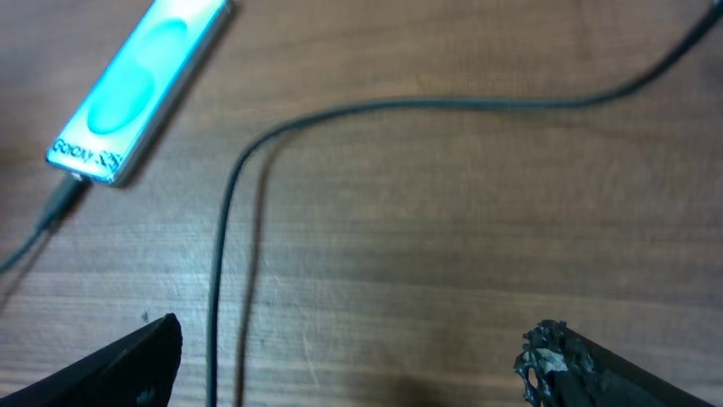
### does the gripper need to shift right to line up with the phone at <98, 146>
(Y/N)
N

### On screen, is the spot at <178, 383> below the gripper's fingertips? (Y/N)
Y

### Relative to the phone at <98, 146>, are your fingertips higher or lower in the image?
lower

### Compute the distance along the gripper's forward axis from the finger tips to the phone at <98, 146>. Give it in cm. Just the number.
13.2

